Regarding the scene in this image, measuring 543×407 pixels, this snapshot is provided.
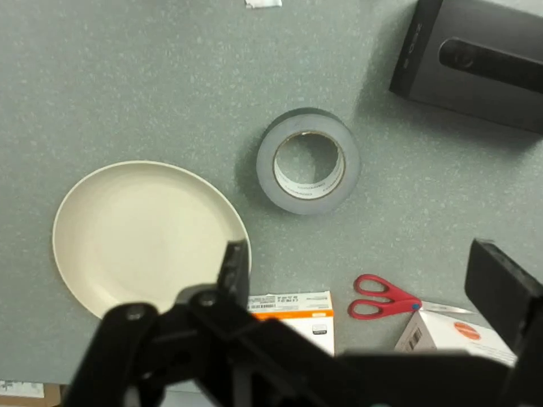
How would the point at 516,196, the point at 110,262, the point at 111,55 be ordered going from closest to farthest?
the point at 111,55, the point at 516,196, the point at 110,262

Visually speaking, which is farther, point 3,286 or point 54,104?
point 3,286

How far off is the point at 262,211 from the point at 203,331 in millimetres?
427

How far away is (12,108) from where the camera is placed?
498mm

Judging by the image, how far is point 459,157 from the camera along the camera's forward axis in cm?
49.9

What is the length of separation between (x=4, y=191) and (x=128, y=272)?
0.186 meters

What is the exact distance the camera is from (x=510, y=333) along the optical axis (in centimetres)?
13.1

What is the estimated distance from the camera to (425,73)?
39.3 cm

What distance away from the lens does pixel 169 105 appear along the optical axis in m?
0.492

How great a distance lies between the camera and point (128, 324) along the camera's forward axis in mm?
104

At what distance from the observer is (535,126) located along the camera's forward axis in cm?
40.4

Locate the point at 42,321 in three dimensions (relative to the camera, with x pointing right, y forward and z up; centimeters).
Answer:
(-33.6, 61.4, -17.4)

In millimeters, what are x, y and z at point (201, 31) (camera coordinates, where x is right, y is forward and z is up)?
(-78, 461, 190)

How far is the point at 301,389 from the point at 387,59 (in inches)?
17.68

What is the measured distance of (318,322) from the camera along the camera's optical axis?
1.725 feet

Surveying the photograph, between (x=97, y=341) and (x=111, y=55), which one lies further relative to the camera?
(x=111, y=55)

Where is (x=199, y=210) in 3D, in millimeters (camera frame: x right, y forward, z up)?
(-92, 533, -9)

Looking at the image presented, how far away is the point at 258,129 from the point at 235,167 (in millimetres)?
56

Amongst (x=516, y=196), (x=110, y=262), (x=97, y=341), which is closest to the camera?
(x=97, y=341)

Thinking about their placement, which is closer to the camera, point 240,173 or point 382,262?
point 240,173

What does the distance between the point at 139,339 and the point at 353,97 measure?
428mm

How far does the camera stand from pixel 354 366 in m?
0.093

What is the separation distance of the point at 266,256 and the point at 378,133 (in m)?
0.215
